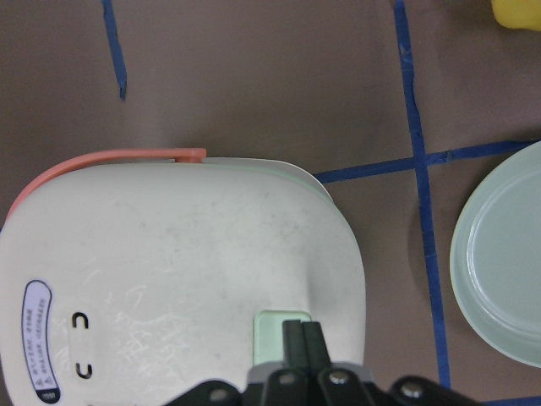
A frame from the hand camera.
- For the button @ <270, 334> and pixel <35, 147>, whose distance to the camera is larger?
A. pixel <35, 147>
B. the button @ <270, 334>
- A. pixel <35, 147>
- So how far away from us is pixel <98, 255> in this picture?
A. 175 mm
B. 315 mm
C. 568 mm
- A. 175 mm
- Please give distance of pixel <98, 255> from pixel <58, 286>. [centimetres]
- 2.5 cm.
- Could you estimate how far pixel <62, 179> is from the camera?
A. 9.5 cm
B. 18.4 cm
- B. 18.4 cm
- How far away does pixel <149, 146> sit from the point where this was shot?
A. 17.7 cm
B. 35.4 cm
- B. 35.4 cm
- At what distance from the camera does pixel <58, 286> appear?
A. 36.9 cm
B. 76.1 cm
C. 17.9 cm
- C. 17.9 cm
